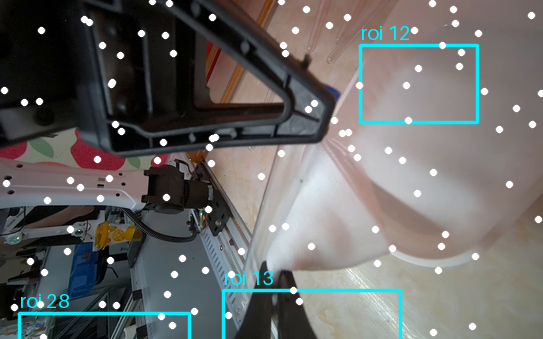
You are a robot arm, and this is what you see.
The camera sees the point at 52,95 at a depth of 62 mm.
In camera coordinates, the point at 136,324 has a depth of 640 mm.
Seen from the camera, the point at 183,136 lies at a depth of 72 mm.
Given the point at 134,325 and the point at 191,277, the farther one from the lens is the point at 134,325.
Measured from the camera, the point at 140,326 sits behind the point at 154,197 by 261 mm.
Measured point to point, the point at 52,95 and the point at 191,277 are 523 mm apart.
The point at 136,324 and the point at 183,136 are 874 mm apart.
